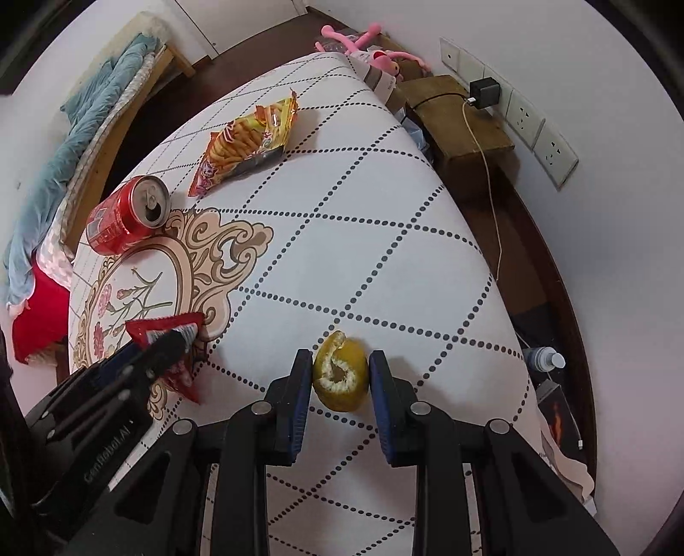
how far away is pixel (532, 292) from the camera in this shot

That's 48.6 cm.

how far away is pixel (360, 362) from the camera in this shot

That's 11.2 cm.

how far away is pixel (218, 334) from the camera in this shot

That's 16.0 cm.

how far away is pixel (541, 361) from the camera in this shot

That's 33.4 cm.

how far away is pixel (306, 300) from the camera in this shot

That's 14.7 cm.

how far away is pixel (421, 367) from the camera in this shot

That's 12.2 cm.

